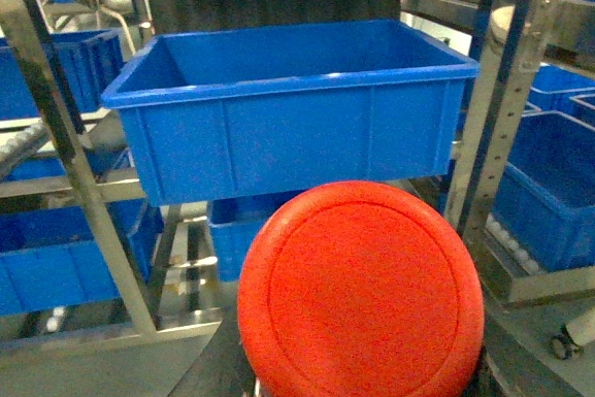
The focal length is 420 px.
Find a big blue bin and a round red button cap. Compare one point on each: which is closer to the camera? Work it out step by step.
Big blue bin: pixel (268, 109), depth: about 52.0 cm
Round red button cap: pixel (360, 300), depth: about 6.7 cm
Comparison: 6.7 < 52.0
Answer: round red button cap
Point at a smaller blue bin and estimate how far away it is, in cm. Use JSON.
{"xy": [584, 214], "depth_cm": 79.8}
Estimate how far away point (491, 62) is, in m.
0.647
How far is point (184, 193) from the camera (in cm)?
57.0
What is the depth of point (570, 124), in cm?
113.7
